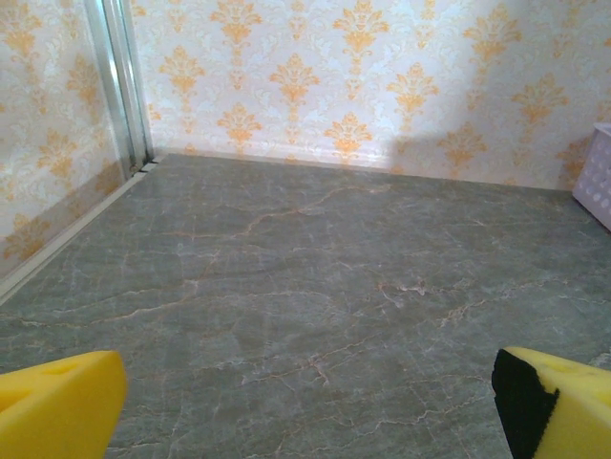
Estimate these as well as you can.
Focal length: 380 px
Operator: Pick the farther one: the grey veined stone-look tabletop at (315,288) or the spot at pixel (311,242).
A: the spot at pixel (311,242)
B: the grey veined stone-look tabletop at (315,288)
Robot: A: the spot at pixel (311,242)
Operator: i need the depth for the spot at pixel (113,343)
A: 51.8cm
B: 23.7cm
C: 113.5cm
Robot: B: 23.7cm
Operator: Range to the spot at pixel (103,172)?
A: 48.2cm
B: 26.7cm
Robot: A: 48.2cm
Operator: Estimate how far from the lens the spot at pixel (569,274) is.
A: 8.4cm
B: 16.3cm
C: 31.5cm
Robot: C: 31.5cm
Operator: Find the depth of the spot at pixel (220,374).
A: 52.2cm
B: 22.2cm
C: 34.0cm
D: 14.5cm
Robot: B: 22.2cm
Operator: Estimate how far from the lens the spot at pixel (316,53) is.
A: 67.2cm
B: 43.6cm
C: 28.3cm
Robot: B: 43.6cm
